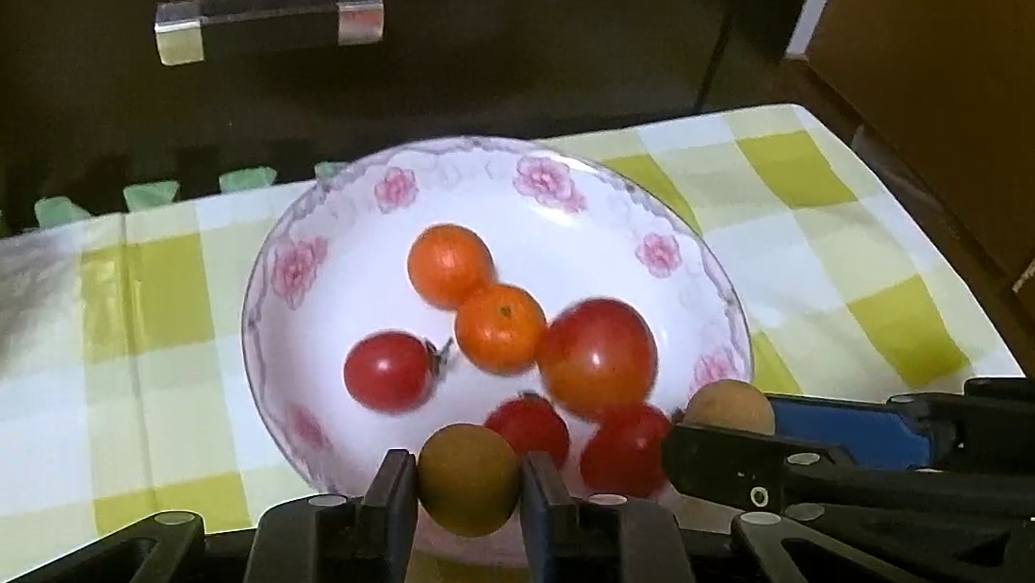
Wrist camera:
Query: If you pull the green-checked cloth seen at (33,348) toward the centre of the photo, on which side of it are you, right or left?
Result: Right.
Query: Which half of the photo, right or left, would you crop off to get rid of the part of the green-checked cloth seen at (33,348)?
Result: Left.
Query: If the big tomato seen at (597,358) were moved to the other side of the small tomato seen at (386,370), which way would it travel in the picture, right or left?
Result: Left.
